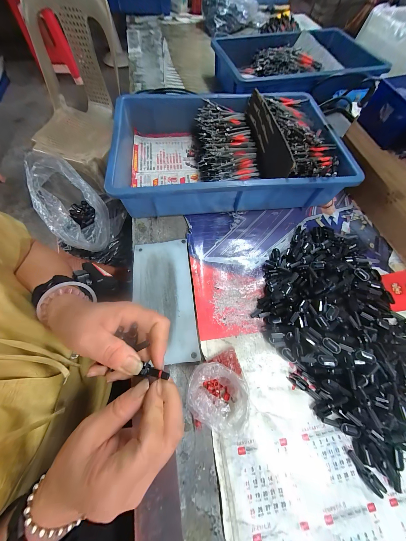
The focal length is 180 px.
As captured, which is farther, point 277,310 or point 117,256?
point 117,256

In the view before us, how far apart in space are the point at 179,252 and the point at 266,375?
23.1 centimetres

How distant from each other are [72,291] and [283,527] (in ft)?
1.165

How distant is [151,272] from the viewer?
308 mm

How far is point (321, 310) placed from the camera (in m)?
0.265

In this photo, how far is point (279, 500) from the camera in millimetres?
207

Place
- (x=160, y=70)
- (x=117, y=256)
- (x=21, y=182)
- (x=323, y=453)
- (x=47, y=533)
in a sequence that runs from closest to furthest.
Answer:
(x=47, y=533) → (x=323, y=453) → (x=117, y=256) → (x=160, y=70) → (x=21, y=182)

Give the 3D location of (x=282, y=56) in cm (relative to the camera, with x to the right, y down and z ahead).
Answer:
(23.1, -61.8, 53.3)

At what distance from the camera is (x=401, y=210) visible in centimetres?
32.3

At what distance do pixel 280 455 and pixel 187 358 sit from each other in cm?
15.7

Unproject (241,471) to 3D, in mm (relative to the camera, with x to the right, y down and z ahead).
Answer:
(44, 234, 215)

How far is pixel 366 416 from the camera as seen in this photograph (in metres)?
0.223

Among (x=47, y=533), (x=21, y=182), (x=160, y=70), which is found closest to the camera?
(x=47, y=533)

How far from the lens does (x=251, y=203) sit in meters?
0.351

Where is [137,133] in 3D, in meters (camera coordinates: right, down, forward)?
(-0.161, -0.338, 0.455)

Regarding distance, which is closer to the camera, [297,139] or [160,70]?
[297,139]

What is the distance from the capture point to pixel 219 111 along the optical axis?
0.405 meters

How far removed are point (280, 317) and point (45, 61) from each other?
57.49 inches

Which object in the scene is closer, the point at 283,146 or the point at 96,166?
the point at 283,146

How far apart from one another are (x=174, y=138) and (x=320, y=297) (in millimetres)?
477

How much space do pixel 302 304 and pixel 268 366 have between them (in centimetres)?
10.1

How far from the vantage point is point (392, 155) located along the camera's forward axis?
311mm

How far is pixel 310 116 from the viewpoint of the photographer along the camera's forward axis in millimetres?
409
